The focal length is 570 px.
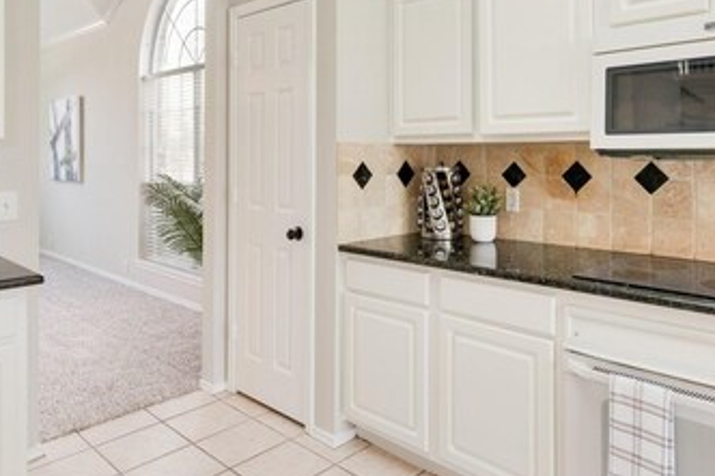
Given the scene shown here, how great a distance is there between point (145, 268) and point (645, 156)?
4763 mm

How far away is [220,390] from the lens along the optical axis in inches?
136

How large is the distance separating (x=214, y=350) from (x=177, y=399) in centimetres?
31

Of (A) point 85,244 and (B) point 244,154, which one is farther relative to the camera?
(A) point 85,244

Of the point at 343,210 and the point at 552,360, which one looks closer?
the point at 552,360

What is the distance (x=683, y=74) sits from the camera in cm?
179

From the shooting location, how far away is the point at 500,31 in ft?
7.43

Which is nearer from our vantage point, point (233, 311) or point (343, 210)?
point (343, 210)

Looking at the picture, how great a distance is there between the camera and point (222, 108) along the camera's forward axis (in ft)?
10.6

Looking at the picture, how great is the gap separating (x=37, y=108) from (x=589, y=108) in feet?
7.79

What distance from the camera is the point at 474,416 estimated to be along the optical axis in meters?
2.28

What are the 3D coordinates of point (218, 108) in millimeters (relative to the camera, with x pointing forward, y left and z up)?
(3216, 774, 749)

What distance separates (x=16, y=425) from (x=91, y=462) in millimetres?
719

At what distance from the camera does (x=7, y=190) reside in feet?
8.51

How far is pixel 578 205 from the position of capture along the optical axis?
251 cm

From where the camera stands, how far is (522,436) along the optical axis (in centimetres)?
212

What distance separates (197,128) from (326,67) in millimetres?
2659

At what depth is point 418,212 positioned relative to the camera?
292 cm

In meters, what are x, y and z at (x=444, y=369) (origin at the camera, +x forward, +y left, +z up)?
(2.35, -0.36, -0.51)

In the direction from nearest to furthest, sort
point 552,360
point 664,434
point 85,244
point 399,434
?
point 664,434, point 552,360, point 399,434, point 85,244

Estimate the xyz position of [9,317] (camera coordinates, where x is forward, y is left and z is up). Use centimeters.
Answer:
(207, 115, -25)

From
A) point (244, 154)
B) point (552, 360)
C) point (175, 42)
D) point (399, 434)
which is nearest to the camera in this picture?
point (552, 360)

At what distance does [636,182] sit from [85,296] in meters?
4.88
